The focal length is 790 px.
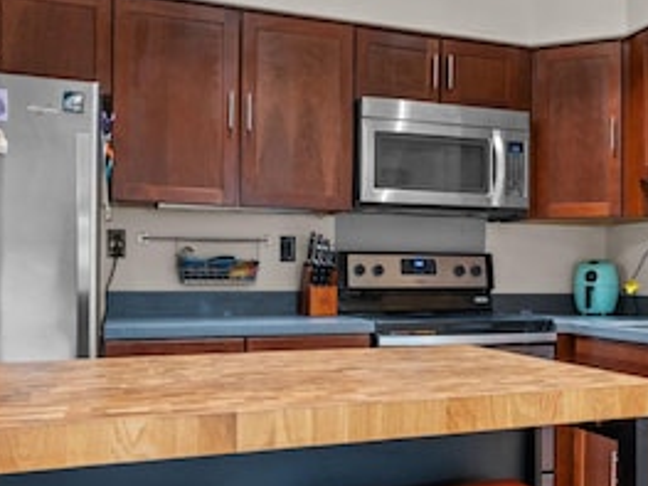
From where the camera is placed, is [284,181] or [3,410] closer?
[3,410]

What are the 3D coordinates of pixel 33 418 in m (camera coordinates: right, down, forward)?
(-0.37, 0.23, 1.06)

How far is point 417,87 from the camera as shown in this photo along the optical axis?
11.4 feet

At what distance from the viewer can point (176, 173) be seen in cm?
320

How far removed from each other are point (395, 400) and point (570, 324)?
2148 millimetres

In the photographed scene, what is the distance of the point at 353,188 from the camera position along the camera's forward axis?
339cm

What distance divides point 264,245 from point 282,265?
0.12 m

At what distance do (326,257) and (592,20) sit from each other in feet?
5.20

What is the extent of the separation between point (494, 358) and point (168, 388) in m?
0.71

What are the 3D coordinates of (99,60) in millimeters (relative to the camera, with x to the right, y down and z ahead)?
(-826, -678, 3158)

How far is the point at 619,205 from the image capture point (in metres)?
3.34

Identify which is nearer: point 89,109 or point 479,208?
point 89,109

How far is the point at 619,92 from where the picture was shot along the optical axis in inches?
134

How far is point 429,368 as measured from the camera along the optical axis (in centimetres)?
152

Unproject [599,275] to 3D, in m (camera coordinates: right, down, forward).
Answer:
(1.33, 0.16, 3.66)

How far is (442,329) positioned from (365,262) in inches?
23.5

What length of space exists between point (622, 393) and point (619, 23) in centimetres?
261

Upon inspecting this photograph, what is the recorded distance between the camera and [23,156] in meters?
2.59

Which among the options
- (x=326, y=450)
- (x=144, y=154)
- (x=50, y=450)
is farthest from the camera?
(x=144, y=154)

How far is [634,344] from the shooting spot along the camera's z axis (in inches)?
106

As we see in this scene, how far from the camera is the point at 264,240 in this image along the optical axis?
354cm

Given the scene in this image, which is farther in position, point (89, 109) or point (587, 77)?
point (587, 77)

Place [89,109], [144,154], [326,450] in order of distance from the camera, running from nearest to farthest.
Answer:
1. [326,450]
2. [89,109]
3. [144,154]
